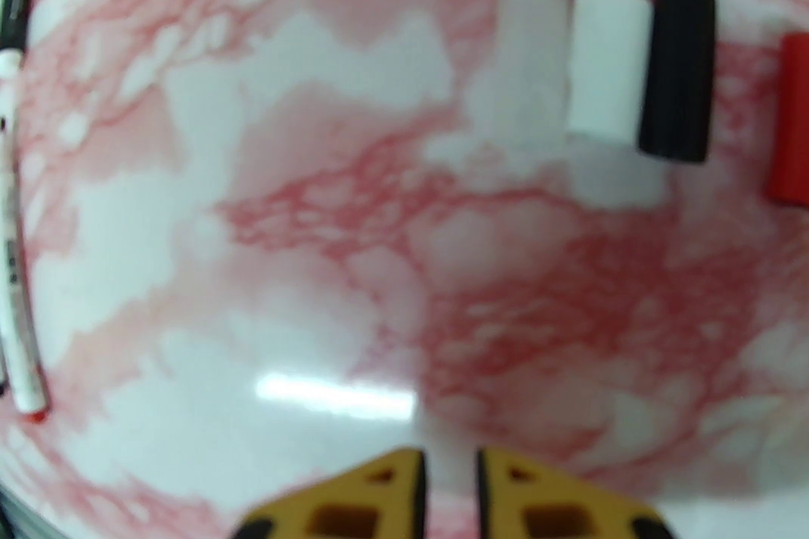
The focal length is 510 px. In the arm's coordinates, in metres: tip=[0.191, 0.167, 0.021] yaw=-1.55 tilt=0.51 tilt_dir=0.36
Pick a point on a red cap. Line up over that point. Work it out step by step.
Red cap: pixel (807, 119)
Spot straight below the gripper: (483, 429)
Offset right in the image ≈ 0.072 m
Offset up in the image ≈ 0.070 m
Image right, in the arm's axes = (cos(yaw), sin(yaw)) = (cos(-1.55), sin(-1.55)) = (0.021, -1.000)
Image up, in the arm's axes = (-sin(yaw), cos(yaw)) = (1.000, 0.021)
Move = offset right · image right + offset up · image up = 0.072 · (0.021, -1.000) + 0.070 · (1.000, 0.021) = (0.072, -0.071) m
Target = tip + move = (0.191, 0.167) + (0.072, -0.071) = (0.263, 0.096) m
Distance to move = √(0.072² + (-0.071)²) = 0.101 m
Lined up to begin with (within 0.02 m)? 0.101 ≥ 0.02, so no
